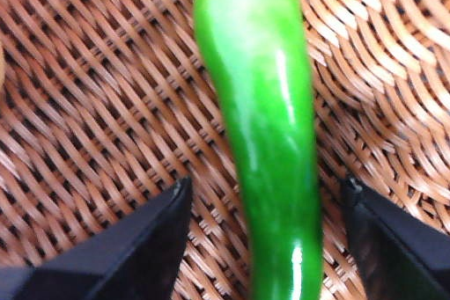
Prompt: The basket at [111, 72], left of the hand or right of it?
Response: left

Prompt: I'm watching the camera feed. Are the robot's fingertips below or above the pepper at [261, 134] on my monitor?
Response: below

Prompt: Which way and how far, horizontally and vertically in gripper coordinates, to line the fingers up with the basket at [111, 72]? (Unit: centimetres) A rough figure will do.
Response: 6 to the left, 3 up

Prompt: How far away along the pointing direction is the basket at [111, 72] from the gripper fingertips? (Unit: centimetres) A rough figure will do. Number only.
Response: 3

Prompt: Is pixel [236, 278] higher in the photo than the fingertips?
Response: no

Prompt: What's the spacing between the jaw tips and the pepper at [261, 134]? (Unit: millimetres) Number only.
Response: 23

